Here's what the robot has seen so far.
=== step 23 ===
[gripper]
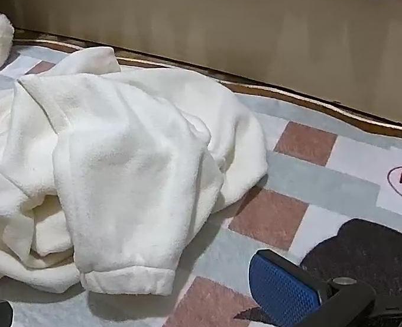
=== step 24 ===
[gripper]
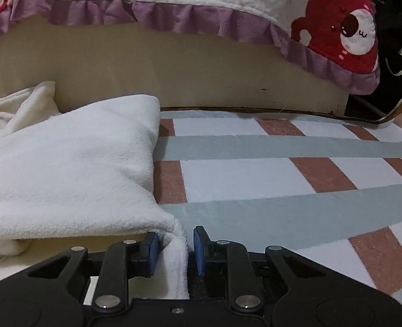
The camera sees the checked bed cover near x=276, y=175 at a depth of 258 millimetres.
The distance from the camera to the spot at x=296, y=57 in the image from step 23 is 594 millimetres.
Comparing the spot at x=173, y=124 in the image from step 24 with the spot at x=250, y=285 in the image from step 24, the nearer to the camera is the spot at x=250, y=285 in the image from step 24.
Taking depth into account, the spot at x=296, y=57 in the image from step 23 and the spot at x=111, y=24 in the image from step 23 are 322 millimetres apart.
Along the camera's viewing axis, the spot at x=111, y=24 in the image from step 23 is 720 millimetres out.
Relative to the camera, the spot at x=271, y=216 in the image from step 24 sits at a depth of 203 millimetres.
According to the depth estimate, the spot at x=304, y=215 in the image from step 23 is 459 millimetres from the camera.
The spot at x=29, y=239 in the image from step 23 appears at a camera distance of 384 millimetres.
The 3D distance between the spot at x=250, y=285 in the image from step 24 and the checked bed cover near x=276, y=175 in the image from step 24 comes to 207 millimetres.
